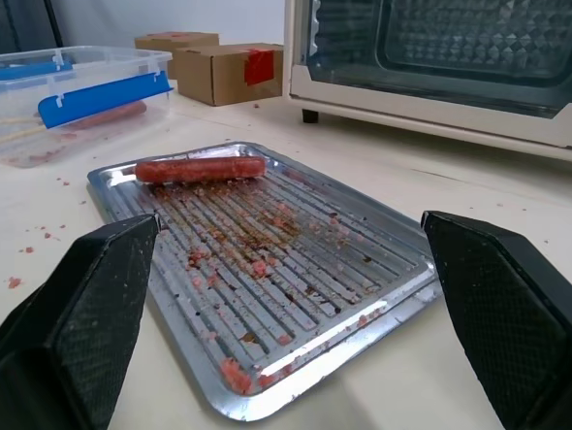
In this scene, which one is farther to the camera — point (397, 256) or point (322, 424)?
point (397, 256)

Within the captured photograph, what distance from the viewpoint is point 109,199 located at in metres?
0.241

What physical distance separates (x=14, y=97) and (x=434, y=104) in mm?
351

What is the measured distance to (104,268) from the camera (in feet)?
0.222

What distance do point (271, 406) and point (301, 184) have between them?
0.573 ft

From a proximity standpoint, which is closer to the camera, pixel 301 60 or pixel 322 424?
pixel 322 424

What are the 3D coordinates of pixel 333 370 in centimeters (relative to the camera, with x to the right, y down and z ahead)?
(1.6, 5.4, 13.3)

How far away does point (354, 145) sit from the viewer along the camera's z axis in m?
0.366

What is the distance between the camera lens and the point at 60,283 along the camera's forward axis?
62 mm

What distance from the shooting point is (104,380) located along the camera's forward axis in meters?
0.068

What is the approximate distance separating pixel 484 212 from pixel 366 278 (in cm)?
11.6

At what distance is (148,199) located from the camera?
0.820 feet

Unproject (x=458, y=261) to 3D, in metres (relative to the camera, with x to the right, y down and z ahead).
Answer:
(0.039, 0.010, 0.087)

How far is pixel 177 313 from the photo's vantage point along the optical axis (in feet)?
0.510

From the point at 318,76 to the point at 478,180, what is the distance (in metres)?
0.194

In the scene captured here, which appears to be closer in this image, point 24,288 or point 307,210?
point 24,288

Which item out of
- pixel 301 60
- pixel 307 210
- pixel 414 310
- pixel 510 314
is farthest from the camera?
pixel 301 60

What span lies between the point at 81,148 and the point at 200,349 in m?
0.291

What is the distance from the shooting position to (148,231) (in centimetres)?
9.1

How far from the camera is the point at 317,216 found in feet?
0.770

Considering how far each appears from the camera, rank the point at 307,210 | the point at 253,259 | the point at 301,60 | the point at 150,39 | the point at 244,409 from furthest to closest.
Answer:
the point at 150,39 → the point at 301,60 → the point at 307,210 → the point at 253,259 → the point at 244,409

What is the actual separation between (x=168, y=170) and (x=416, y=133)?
0.268m

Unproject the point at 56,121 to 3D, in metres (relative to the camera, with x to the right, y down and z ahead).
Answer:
(-0.184, -0.075, 0.296)
